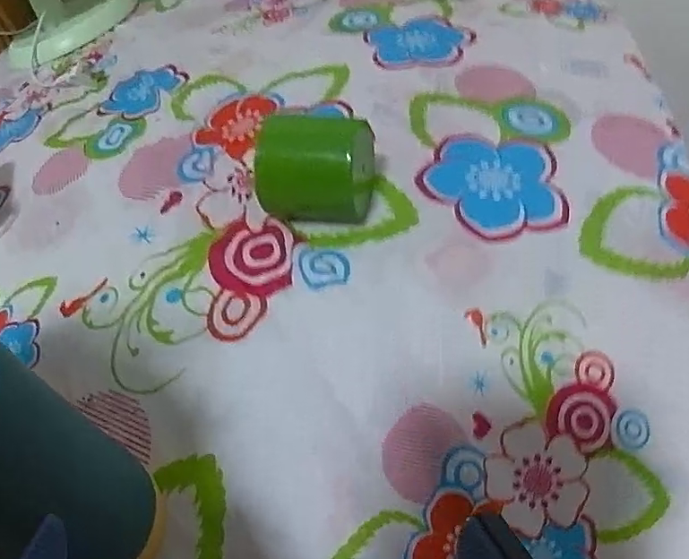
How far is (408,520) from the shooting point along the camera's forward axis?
7.00 inches

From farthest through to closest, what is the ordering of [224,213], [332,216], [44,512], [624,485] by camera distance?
1. [224,213]
2. [332,216]
3. [624,485]
4. [44,512]

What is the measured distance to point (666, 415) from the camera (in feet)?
0.620

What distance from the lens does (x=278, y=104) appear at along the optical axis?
35.8 cm

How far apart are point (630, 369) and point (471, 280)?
80 mm

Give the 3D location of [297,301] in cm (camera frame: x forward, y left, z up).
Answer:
(24.6, 2.1, -1.0)

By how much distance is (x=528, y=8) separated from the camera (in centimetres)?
42.5

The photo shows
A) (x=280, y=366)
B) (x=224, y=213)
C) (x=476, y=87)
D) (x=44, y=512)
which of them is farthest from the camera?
(x=476, y=87)

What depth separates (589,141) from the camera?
29.7 centimetres

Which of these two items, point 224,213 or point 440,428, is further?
point 224,213

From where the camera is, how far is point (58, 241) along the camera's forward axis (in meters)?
0.304

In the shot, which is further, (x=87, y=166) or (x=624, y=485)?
(x=87, y=166)

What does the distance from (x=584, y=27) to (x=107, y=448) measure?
0.455 meters

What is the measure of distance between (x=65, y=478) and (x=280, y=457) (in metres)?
0.087

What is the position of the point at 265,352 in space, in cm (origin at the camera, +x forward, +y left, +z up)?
(23.1, 3.3, -3.1)

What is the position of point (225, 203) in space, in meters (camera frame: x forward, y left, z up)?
(0.298, 0.064, 0.043)

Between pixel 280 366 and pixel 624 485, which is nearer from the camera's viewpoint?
pixel 624 485

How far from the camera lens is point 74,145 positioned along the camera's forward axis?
1.228 feet

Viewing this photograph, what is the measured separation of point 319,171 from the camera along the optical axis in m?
0.245

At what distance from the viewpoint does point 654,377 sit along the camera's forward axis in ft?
0.656

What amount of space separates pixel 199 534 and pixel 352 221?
6.41 inches

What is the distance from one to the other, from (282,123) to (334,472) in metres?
0.158
